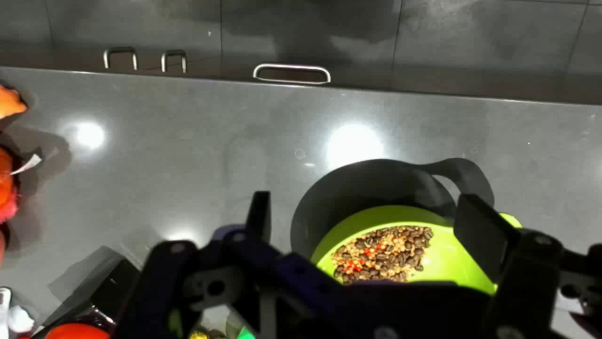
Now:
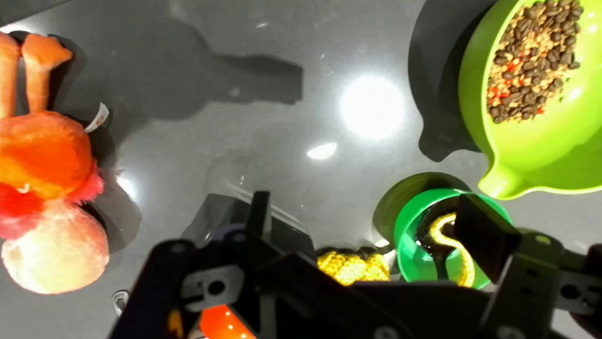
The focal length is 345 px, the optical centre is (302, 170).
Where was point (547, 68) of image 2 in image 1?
[396, 262]
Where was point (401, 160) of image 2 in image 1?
hidden
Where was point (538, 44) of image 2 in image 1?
[393, 244]
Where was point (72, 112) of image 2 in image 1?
[12, 146]
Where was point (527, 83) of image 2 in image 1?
[377, 267]
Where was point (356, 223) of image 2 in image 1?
[217, 310]
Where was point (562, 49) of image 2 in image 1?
[411, 254]
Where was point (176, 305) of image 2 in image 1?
on the gripper
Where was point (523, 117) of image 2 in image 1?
hidden
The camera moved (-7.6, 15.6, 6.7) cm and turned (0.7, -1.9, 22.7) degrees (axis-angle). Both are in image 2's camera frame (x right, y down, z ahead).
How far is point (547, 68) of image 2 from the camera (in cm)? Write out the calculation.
Match in image 1: (396, 262)
Lens distortion: small
Corrected for the turn = (396, 262) rotated by (-0.7, 1.9, -22.7) degrees = (438, 221)
Shift in y = 221 − 68 = 153 px
Pixels from centre = 221 − 170 = 51 px
Depth = (focal length × move down − pixels from centre × move ahead) / shift = (345 × 15.6 − 51 × 6.7) / 153 = (5382 − 341.7) / 153 = 5040.3 / 153 = 32.9 cm
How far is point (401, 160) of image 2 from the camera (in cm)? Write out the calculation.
Match in image 1: hidden, so can't triangulate
Estimated depth ≈ 36.6 cm
